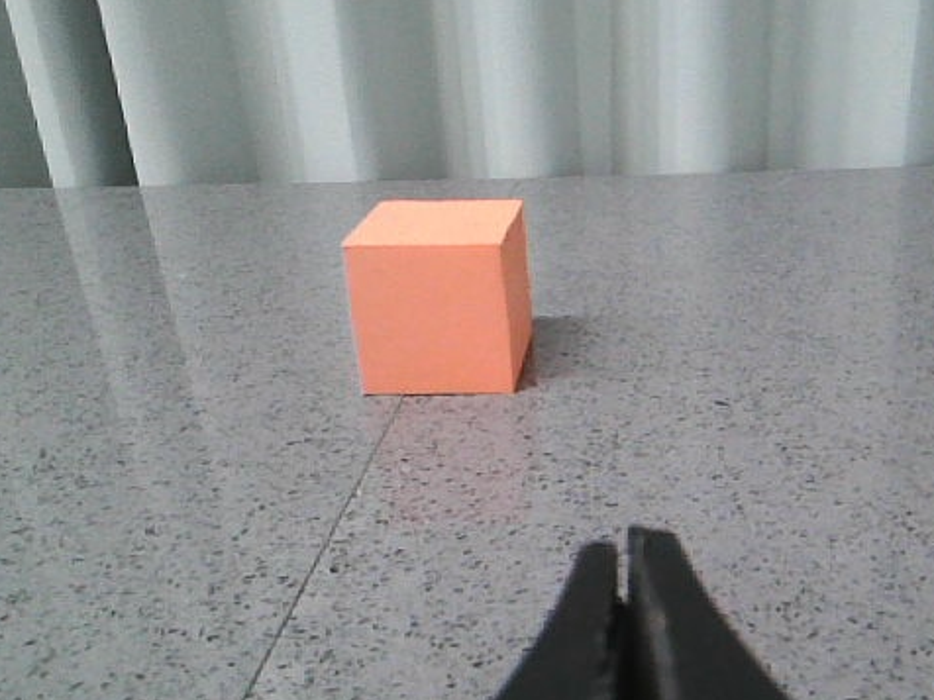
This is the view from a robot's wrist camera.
width across the orange cube = 7.4 cm
